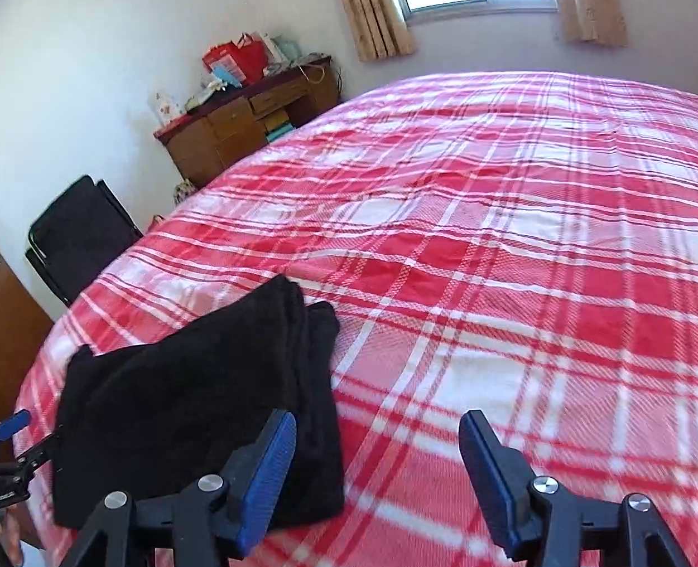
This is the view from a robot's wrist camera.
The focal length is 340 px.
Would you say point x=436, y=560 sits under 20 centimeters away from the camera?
Yes.
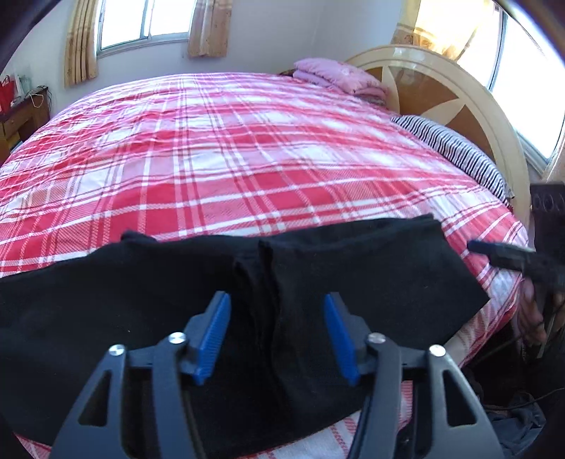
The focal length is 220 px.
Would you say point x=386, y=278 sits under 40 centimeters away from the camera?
Yes.
